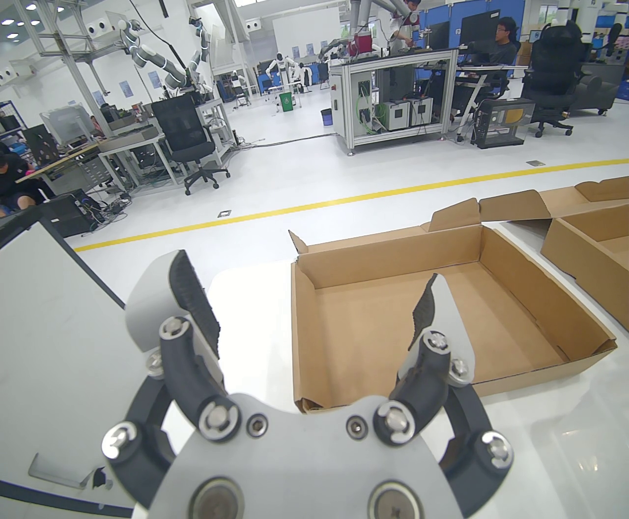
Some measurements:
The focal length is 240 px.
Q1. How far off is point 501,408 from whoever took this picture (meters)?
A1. 0.234

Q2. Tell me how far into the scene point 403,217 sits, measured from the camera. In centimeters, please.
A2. 176.7

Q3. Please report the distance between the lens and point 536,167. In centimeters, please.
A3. 197.0

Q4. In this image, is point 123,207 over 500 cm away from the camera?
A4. No.

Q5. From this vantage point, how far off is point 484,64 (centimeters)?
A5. 223.0

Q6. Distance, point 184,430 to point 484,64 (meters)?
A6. 3.595

